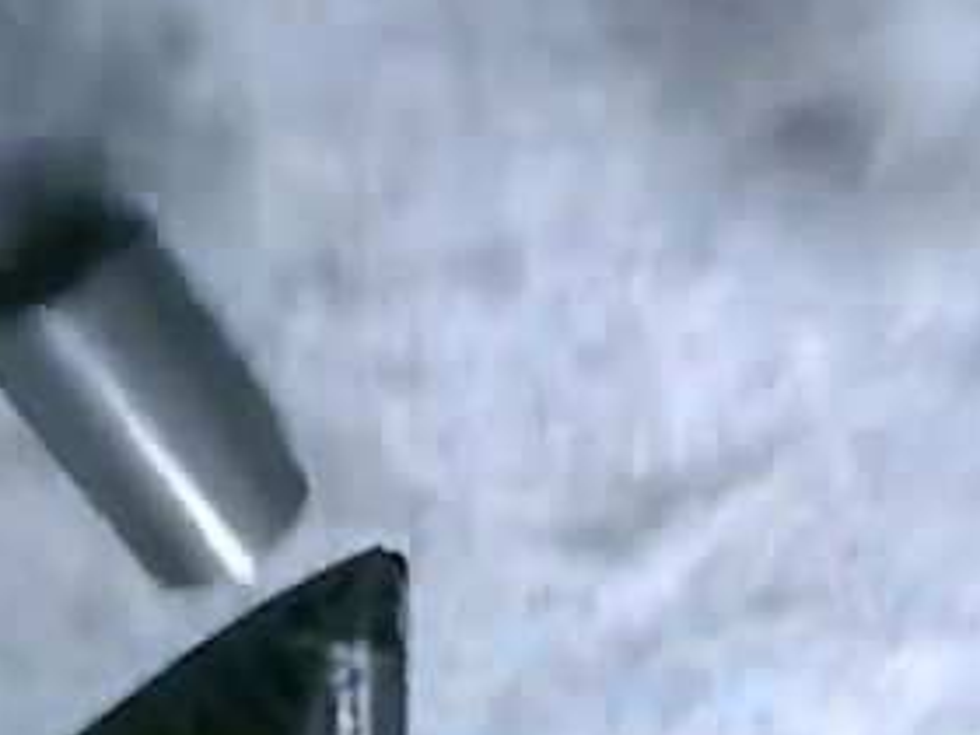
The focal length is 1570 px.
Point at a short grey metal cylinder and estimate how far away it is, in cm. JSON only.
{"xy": [92, 330], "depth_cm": 14.1}
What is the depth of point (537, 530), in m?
0.162
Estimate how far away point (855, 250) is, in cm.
14.1
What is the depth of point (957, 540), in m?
0.160
